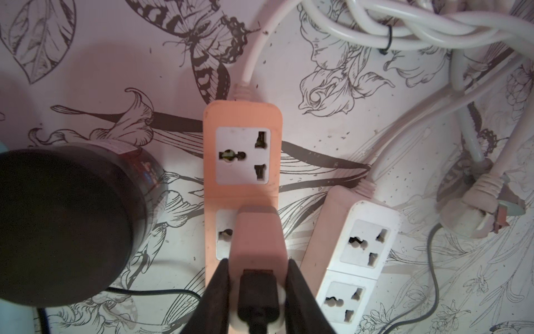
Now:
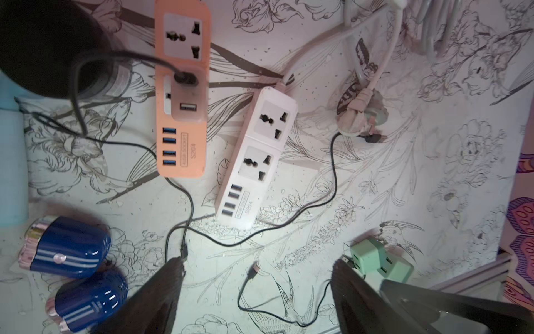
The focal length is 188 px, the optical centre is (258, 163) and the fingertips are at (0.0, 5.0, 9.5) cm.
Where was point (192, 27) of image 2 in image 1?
[255, 140]
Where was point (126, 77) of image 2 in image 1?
[160, 203]
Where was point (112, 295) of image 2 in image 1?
out of view
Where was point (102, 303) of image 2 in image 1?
out of view
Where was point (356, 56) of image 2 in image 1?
[472, 131]
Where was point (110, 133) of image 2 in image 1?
[140, 270]
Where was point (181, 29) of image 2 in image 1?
[240, 145]
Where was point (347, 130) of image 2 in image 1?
[466, 234]
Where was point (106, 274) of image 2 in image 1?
out of view
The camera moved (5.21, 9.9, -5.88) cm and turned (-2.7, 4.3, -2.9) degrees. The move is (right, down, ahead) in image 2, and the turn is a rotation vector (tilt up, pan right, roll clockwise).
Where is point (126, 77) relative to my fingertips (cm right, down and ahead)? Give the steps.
Match in image 1: (160, 203)
Lens distortion: small
Corrected for the turn = (160, 203) rotated by (2.7, -4.3, 2.9) degrees = (140, 190)
Disparity in y = 190 − 77 = 113 px
Pixels from centre = 190 − 163 = 27 px
Depth = (focal length × move down − pixels from centre × move ahead) ÷ disparity = (188 × 9.9 − 27 × (-5.88)) ÷ 113 = (1861.2 − (-158.76)) ÷ 113 = 2019.96 ÷ 113 = 17.9 cm
Right of the camera ≈ -12.6 cm
Down from the camera ≈ -7.7 cm
Offset = (right, down, depth) − fingertips = (-12.6, -7.7, 17.9) − (0.0, 5.0, 9.5) = (-12.6, -12.7, 8.4) cm
If I closed now, would that point be between the fingertips? no
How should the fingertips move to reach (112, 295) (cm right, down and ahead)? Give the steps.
Match in image 1: out of view, so can't triangulate
Depth by eye ≈ 22.2 cm
Right of the camera ≈ -17.2 cm
Down from the camera ≈ 14.6 cm
Offset = (right, down, depth) − fingertips = (-17.2, 14.6, 22.2) − (0.0, 5.0, 9.5) = (-17.2, 9.6, 12.7) cm
If I closed now, would that point be between the fingertips? no
